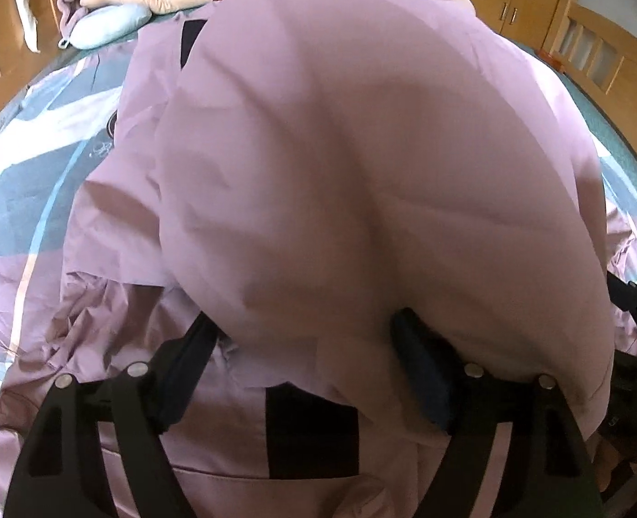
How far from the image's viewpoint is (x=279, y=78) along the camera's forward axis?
87mm

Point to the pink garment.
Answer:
(372, 168)

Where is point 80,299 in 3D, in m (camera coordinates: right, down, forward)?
(-0.121, 0.024, 0.105)

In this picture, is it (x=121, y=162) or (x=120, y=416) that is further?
(x=121, y=162)

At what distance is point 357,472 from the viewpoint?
0.10m

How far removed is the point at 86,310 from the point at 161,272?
0.05 meters

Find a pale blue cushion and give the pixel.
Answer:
[108,26]

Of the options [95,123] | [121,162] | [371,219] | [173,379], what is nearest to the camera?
[173,379]

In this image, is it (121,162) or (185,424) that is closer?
(185,424)

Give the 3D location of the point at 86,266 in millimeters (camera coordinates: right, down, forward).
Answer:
(-119, 6, 108)

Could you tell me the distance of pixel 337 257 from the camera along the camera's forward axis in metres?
0.10

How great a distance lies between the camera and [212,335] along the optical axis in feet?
0.34

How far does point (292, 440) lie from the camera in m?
0.10

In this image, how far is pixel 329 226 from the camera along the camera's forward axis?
0.09 meters

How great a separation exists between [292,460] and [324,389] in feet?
0.12

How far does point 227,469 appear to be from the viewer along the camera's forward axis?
0.08 m

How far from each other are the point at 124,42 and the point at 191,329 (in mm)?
704

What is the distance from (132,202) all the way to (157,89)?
8.6 cm

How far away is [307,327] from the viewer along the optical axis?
0.10m
